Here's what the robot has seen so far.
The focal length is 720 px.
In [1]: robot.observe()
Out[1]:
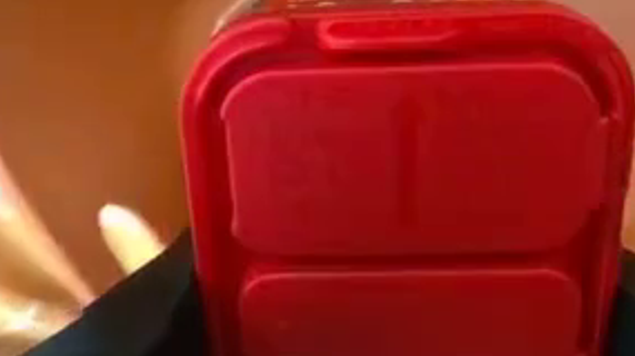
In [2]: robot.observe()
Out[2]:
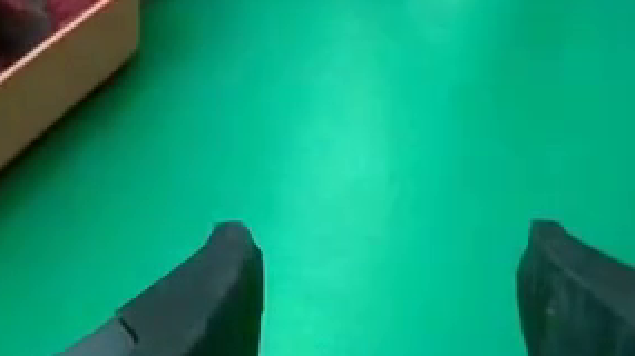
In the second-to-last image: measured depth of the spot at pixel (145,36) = 15 centimetres
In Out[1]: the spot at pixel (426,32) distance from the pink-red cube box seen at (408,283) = 3 centimetres
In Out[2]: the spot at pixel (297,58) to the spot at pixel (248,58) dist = 3 centimetres
